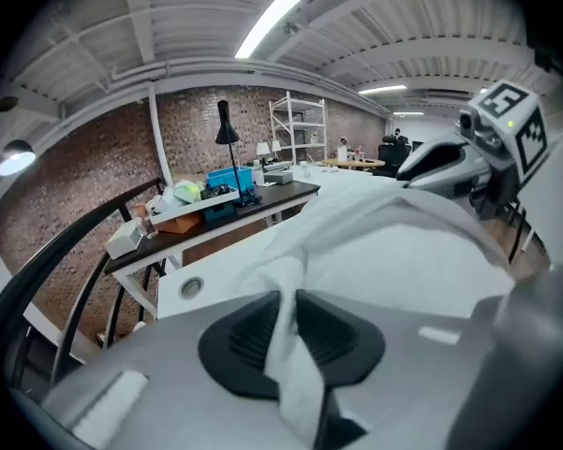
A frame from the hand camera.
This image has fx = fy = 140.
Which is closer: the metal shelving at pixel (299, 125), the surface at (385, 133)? The metal shelving at pixel (299, 125), it seems.
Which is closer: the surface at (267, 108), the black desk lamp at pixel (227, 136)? The black desk lamp at pixel (227, 136), it seems.
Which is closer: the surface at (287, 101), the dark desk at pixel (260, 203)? The dark desk at pixel (260, 203), it seems.
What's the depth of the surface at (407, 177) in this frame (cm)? Roughly 14.2 cm.
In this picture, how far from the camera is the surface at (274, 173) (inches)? Roughly 40.1 in from the viewpoint.
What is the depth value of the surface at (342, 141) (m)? About 1.793 m.
